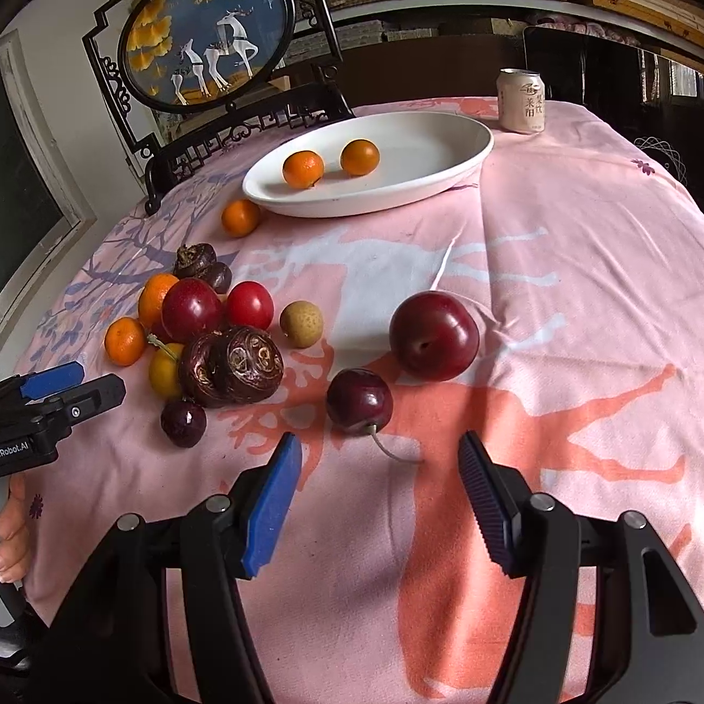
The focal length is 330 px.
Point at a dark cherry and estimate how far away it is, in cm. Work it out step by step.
Location: (358, 394)
Edges: (326, 401), (392, 401)
Size in the image = 392 - 326 = 66 px
Real size ~ 2.7 cm
Distance from the camera = focal length * real size / size in the image = 330 * 2.7 / 66 = 13.5 cm
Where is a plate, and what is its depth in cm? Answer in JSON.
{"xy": [427, 150], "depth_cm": 31.7}
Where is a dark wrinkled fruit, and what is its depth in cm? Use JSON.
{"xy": [246, 360], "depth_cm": 14.8}
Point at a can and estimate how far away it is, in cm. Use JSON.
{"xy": [520, 89], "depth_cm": 29.0}
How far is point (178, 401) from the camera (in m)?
0.150
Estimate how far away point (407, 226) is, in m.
0.236
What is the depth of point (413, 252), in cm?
21.5
